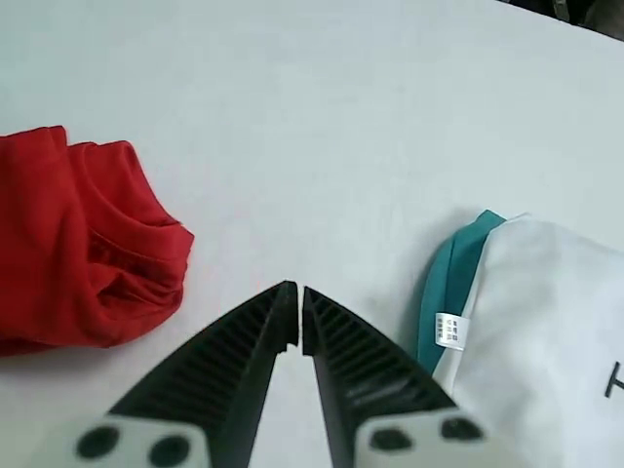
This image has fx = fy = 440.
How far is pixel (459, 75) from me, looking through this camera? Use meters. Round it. 0.32 meters
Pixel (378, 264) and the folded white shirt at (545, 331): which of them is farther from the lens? Pixel (378, 264)
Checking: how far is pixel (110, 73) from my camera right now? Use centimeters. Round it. 25 centimeters
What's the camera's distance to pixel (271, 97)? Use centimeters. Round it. 27 centimeters
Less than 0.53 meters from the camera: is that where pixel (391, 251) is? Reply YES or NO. YES
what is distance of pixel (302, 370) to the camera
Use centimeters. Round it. 21 centimeters
